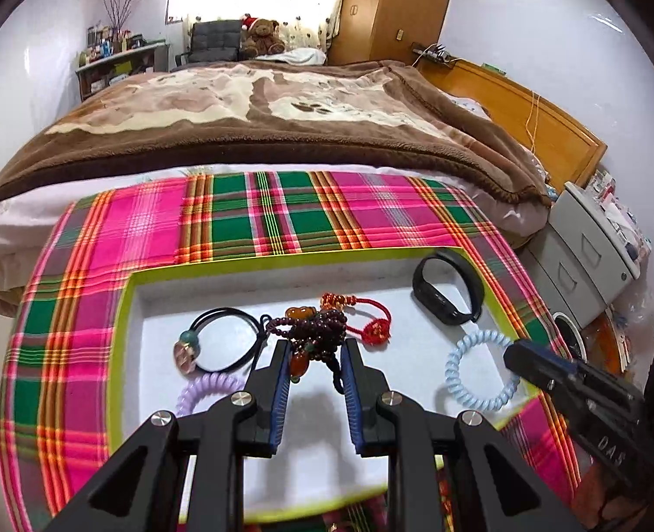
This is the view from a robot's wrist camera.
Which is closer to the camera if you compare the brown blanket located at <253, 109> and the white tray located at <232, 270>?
The white tray.

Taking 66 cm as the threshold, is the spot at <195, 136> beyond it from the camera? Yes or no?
No.

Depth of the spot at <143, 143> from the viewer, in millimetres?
Approximately 337 mm.

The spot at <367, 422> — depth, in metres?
Approximately 0.070 m.

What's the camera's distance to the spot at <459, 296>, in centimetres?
Approximately 23.2 cm.

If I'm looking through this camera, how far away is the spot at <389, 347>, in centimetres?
Approximately 18.3 cm.

